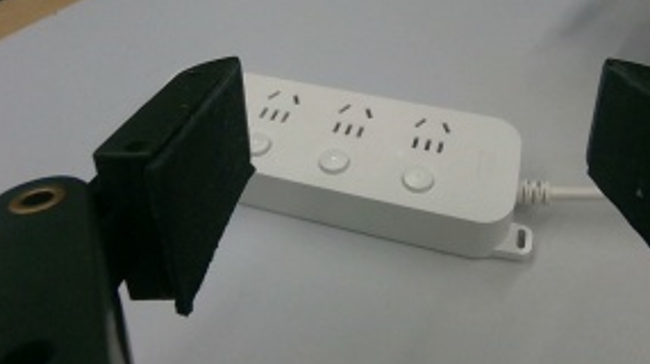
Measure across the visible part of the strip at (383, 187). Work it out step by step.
Real span ≈ 7.3 cm
Opposite edges: (375, 235), (400, 101)
Span in the image = sqrt((400 - 375)^2 + (235 - 101)^2) = 136 px
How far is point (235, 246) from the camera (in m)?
0.25
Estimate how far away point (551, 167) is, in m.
0.28
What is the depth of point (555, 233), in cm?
24.7
